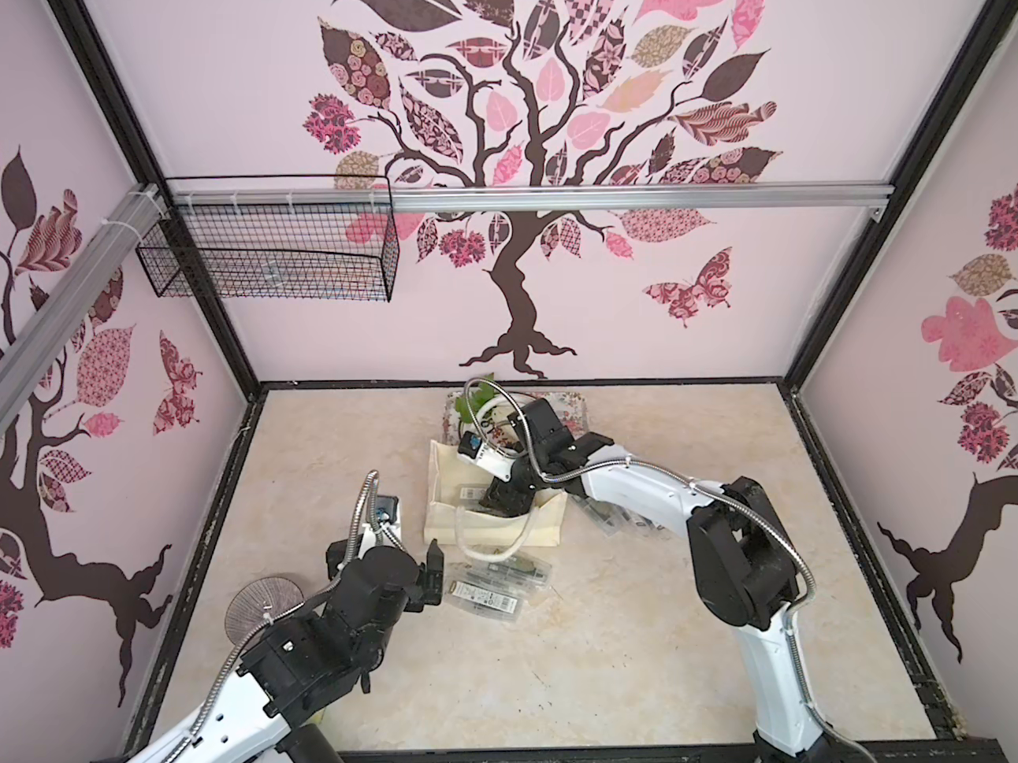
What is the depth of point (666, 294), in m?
1.136
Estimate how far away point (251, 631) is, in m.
0.535
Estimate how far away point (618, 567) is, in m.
0.957
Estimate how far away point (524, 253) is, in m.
1.056
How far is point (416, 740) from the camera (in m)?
0.798
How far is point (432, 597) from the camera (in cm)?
69.2
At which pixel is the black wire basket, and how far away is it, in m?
(213, 246), 0.977 m
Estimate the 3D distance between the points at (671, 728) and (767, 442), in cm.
59.4
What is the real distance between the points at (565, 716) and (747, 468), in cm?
57.3
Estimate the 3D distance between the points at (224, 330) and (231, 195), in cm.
28.0
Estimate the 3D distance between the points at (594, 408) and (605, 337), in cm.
15.1
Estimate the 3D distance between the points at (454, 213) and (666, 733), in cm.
88.2
